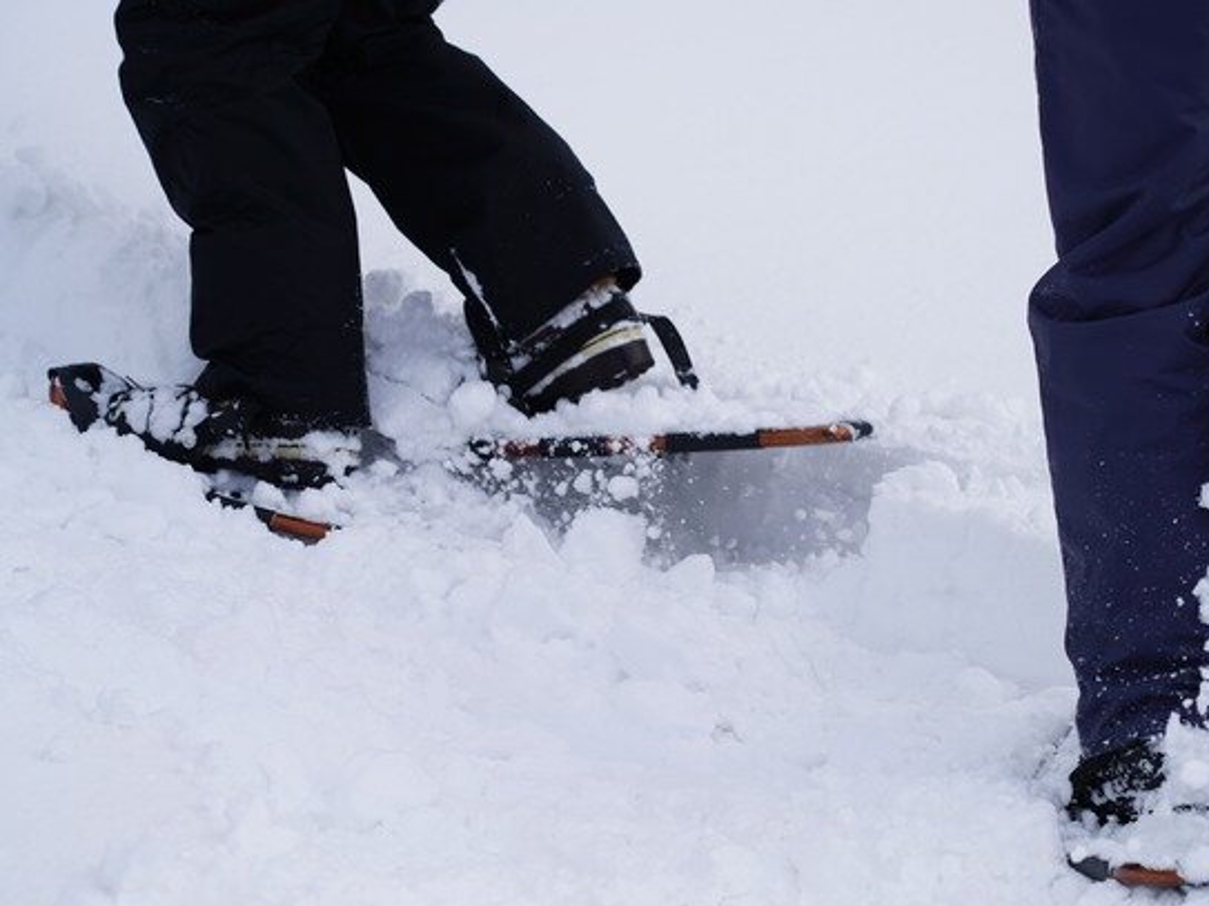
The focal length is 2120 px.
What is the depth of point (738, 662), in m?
1.99
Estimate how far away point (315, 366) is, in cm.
218.1
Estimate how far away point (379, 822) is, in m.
1.63
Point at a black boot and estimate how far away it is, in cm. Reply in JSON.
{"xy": [205, 428], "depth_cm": 212.8}
